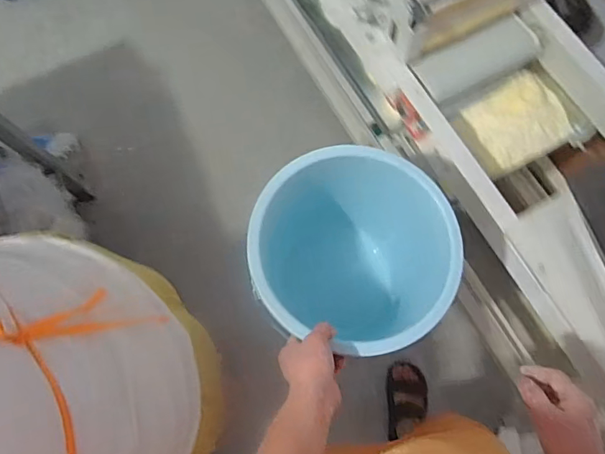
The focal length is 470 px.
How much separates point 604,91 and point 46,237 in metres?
1.07

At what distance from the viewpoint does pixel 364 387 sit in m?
1.41

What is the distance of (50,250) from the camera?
0.60 meters

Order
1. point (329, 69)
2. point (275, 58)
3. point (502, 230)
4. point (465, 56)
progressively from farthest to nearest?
point (275, 58)
point (329, 69)
point (465, 56)
point (502, 230)

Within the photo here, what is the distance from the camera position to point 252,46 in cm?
202.4

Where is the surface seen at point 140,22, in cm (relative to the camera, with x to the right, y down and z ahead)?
(-70.3, -89.1, 205.1)

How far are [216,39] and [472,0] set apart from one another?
54.78 inches

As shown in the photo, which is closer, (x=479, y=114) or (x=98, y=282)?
(x=98, y=282)

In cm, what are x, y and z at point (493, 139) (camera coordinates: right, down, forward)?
(44.5, -20.4, 109.8)

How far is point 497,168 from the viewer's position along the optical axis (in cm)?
108.2

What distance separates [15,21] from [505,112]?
6.448ft

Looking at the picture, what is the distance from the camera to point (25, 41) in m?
1.96

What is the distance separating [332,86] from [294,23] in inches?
9.70

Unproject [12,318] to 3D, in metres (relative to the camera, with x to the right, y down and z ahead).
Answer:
(-0.307, 0.097, 0.499)

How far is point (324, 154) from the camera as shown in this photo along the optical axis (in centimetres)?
72.5

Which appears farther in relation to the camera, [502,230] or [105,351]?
[502,230]

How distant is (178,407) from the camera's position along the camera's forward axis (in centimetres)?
59.0

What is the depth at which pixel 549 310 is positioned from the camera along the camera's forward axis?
0.87 meters

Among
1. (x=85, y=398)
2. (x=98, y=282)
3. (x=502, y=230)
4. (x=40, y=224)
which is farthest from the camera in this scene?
(x=40, y=224)

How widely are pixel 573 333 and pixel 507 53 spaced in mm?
634

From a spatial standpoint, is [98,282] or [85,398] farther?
[98,282]

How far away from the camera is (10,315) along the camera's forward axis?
50.0cm

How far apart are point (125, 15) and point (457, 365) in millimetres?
1936
